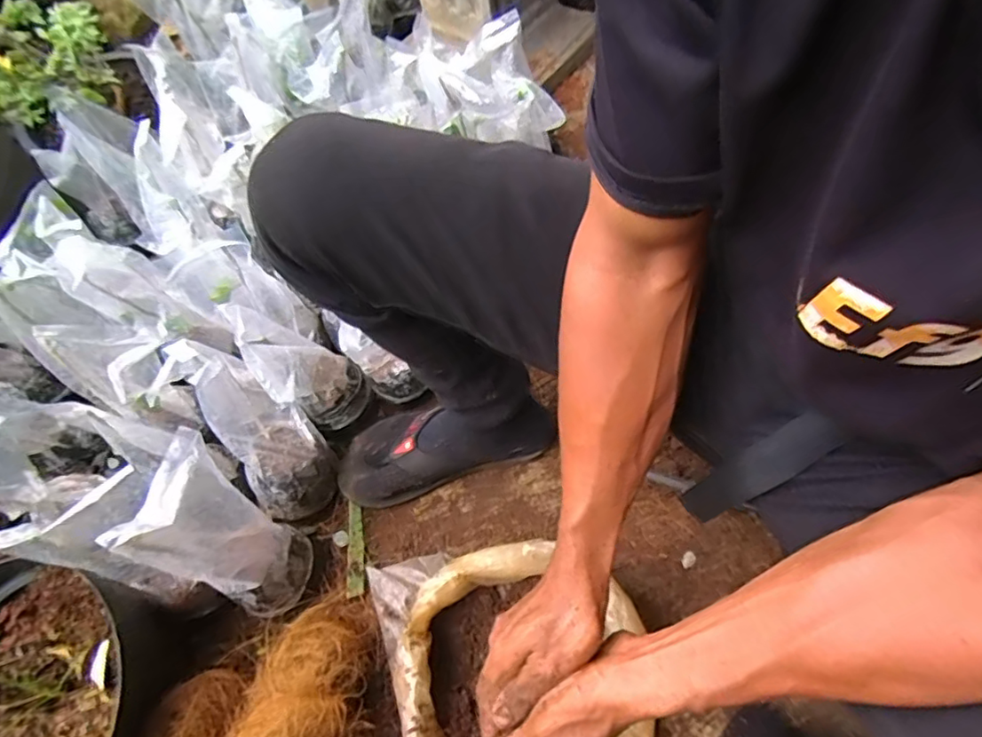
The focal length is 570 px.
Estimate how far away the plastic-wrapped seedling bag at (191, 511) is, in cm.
55.2
